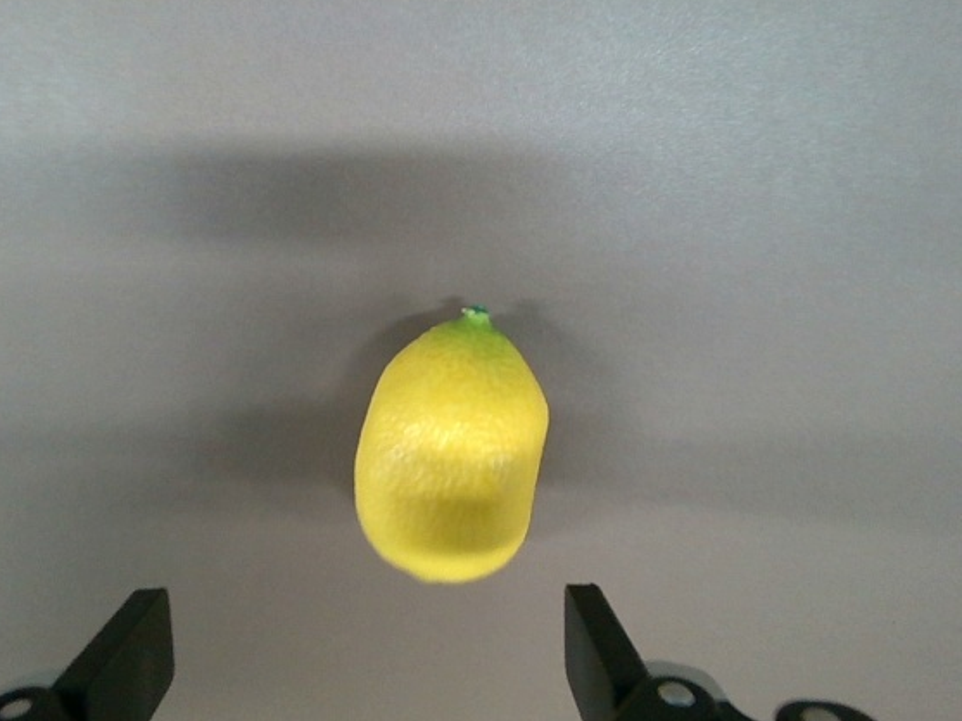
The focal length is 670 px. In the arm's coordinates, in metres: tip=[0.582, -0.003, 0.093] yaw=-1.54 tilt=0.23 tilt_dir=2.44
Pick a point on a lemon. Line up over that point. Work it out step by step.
Lemon: pixel (453, 434)
Spot straight below the gripper: (397, 508)
Gap right in the image ≈ 0.017 m
Gap up in the image ≈ 0.023 m
Image right, in the arm's axes = (cos(yaw), sin(yaw)) = (cos(-1.54), sin(-1.54)) = (0.031, -1.000)
Image up, in the arm's axes = (-sin(yaw), cos(yaw)) = (1.000, 0.031)
Move = gap right × image right + gap up × image up = 0.017 × (0.031, -1.000) + 0.023 × (1.000, 0.031) = (0.024, -0.016) m
Target = tip + move = (0.582, -0.003) + (0.024, -0.016) = (0.606, -0.019) m
Distance to move = √(0.024² + (-0.016)²) = 0.029 m
Lined up to begin with (within 0.02 m)? 0.029 ≥ 0.02, so no
